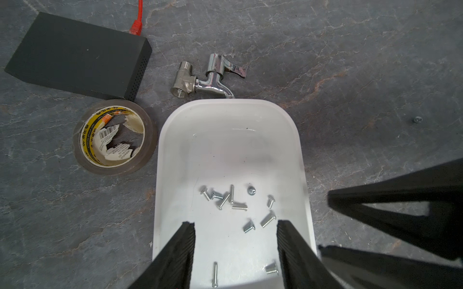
Sideways adjustment for the white storage box at pixel 226,149?
Answer:
left: 0.4 inches
Compute the distance between the fingertips and the screws at pixel 232,200.
Answer:
about 5.3 inches
Tell me the distance from the viewpoint to the white storage box at pixel 226,149.
Answer:
about 9.6 inches
